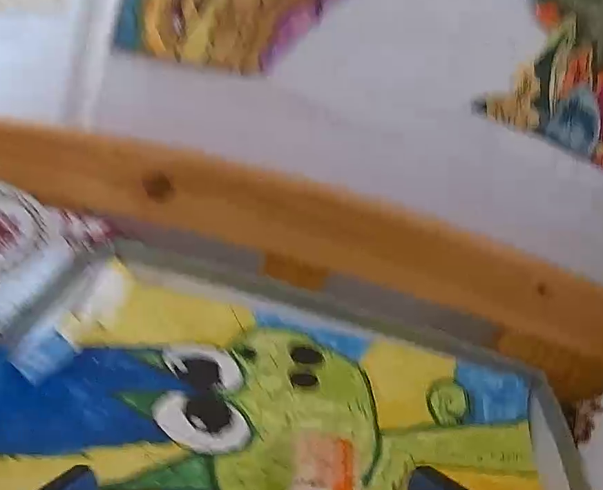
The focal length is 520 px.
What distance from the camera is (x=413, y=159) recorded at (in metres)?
0.408

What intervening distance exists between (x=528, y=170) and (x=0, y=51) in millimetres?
474

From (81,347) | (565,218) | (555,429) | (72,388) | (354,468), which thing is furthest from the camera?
(565,218)

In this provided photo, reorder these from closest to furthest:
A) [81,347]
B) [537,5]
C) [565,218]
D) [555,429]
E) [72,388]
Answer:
[72,388], [81,347], [555,429], [537,5], [565,218]

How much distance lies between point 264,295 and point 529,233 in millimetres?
237

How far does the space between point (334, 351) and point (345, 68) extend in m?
0.220

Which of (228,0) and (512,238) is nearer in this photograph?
(228,0)

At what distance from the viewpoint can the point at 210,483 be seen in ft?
0.794

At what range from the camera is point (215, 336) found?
1.137ft

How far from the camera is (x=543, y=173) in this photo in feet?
1.318

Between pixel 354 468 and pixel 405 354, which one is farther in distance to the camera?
pixel 405 354

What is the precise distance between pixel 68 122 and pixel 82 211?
107 millimetres

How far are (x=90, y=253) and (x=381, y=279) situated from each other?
0.207 meters

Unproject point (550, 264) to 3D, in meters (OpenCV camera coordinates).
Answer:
(0.189, 0.007, 0.358)

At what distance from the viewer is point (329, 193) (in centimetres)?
35.4

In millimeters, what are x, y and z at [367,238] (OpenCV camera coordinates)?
(46, -5, 357)

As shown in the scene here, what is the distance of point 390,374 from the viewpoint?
355 millimetres

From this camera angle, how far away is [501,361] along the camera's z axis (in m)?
0.371

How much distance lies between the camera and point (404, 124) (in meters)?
0.401

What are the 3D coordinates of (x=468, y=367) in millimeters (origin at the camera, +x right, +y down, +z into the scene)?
(130, 90, 372)

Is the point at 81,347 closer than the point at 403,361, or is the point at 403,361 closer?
the point at 81,347

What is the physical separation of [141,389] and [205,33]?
0.278 metres

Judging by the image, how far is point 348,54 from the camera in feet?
1.270
